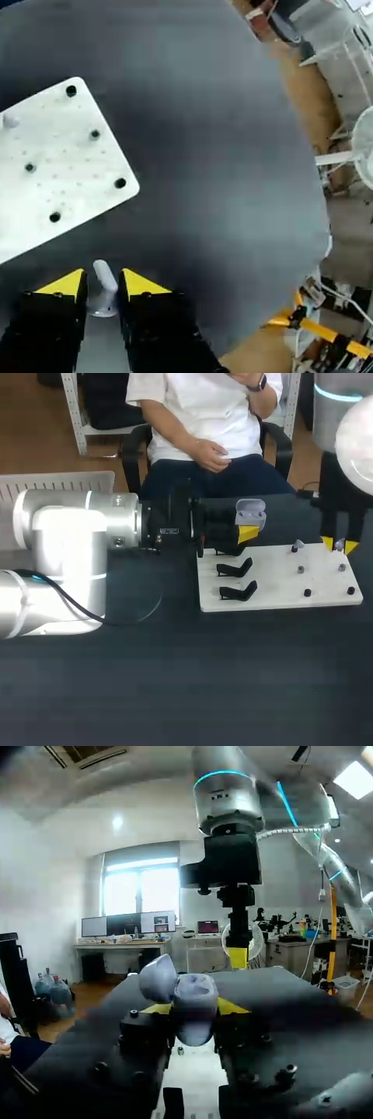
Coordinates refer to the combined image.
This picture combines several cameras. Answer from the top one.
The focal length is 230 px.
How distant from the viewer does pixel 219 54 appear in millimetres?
337

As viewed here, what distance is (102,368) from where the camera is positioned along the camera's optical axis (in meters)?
0.236

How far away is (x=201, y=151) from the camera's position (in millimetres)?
304

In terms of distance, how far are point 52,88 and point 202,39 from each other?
0.252 m

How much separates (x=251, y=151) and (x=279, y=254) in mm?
185

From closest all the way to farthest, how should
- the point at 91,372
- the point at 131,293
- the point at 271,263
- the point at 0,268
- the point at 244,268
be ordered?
1. the point at 131,293
2. the point at 0,268
3. the point at 91,372
4. the point at 244,268
5. the point at 271,263

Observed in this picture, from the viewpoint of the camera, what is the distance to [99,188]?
236 millimetres

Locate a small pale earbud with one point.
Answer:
[102,277]

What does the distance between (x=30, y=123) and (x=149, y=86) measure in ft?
0.509

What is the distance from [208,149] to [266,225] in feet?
0.522

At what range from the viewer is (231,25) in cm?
36.4

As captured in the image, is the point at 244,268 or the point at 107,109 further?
the point at 244,268

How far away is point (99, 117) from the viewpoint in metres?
0.239

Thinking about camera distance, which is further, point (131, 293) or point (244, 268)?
point (244, 268)

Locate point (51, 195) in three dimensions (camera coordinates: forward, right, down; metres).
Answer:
(0.212, -0.142, 0.009)

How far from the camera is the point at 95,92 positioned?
244 mm

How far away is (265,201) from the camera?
14.07 inches

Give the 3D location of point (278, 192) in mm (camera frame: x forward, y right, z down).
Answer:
(374, 161, 10)
